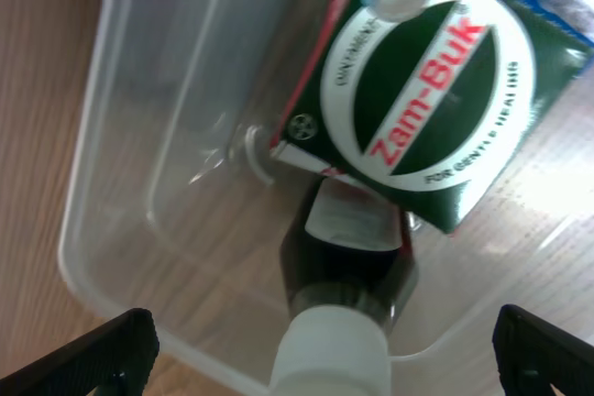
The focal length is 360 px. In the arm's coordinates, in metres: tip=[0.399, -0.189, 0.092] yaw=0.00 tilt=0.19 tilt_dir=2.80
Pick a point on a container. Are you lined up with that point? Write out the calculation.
Container: at (183, 205)
Where the gripper would land: (313, 324)
Error right in the picture ≈ -0.095 m
Error up in the picture ≈ -0.016 m (measured parallel to the ground, though from here the point appears above the landing spot)
Picture right, in the arm's axes = (cos(yaw), sin(yaw)) = (cos(0.00), sin(0.00)) = (1.000, 0.000)
Picture up, in the arm's axes = (-sin(yaw), cos(yaw)) = (0.000, 1.000)
Move = error right × picture right + error up × picture up = -0.095 × (1.000, 0.000) + (-0.016) × (0.000, 1.000) = (-0.095, -0.016) m
New position = tip + move = (0.399, -0.189) + (-0.095, -0.016) = (0.304, -0.205) m
Distance to move = √((-0.095)² + (-0.016)²) = 0.096 m
Lined up (within 0.02 m)? 0.096 ≥ 0.02, so no
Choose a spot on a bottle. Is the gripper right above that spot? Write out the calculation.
Bottle: at (349, 267)
Where the gripper would land: (313, 324)
Error right in the picture ≈ 0.008 m
Error up in the picture ≈ 0.005 m
Picture right, in the arm's axes = (cos(yaw), sin(yaw)) = (cos(0.00), sin(0.00)) = (1.000, 0.000)
Picture up, in the arm's axes = (-sin(yaw), cos(yaw)) = (0.000, 1.000)
Move = error right × picture right + error up × picture up = 0.008 × (1.000, 0.000) + 0.005 × (0.000, 1.000) = (0.008, 0.005) m
New position = tip + move = (0.399, -0.189) + (0.008, 0.005) = (0.407, -0.184) m
Distance to move = √(0.008² + 0.005²) = 0.009 m
Lined up (within 0.02 m)? 0.009 < 0.02, so yes
